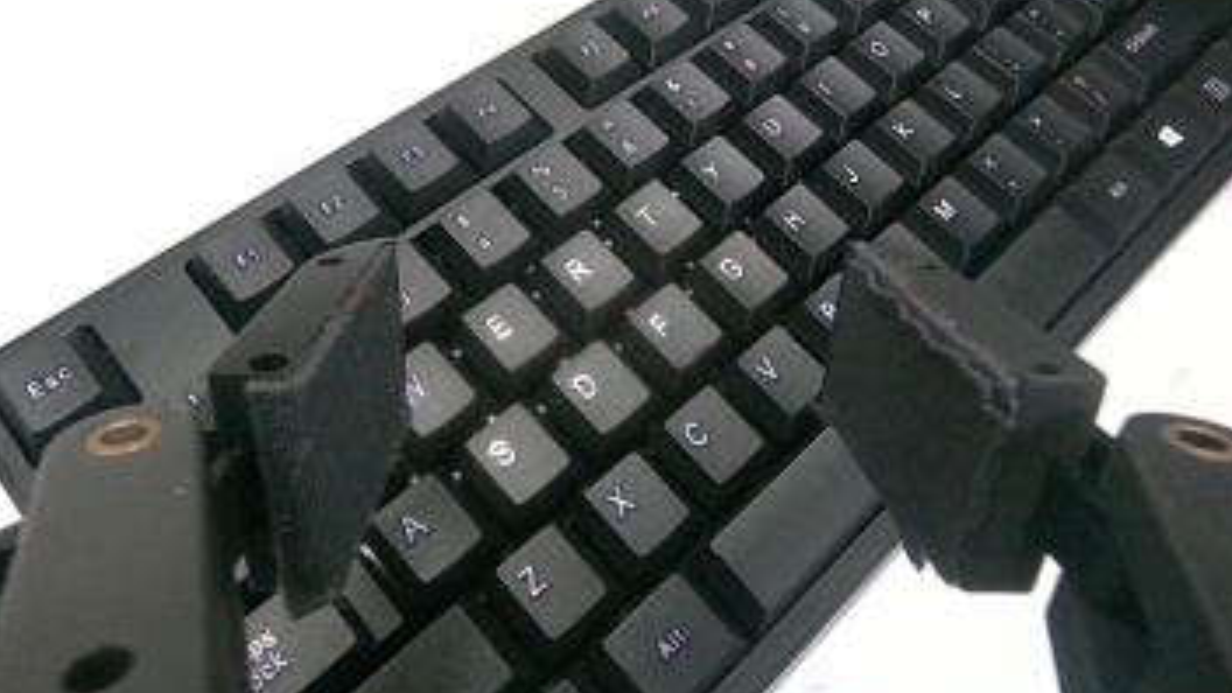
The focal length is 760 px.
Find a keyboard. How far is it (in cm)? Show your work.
Pixel: (985, 110)
Edges: (539, 36), (859, 582)
Span in pixels = √((859 − 539)² + (582 − 36)²) = 633 px
True span ≈ 13.0 cm
Depth = focal length × true span / span in pixels = 760 × 13.0 / 633 = 15.6 cm
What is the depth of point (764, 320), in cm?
14.6
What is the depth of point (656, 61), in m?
0.170
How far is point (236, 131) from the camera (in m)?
0.176
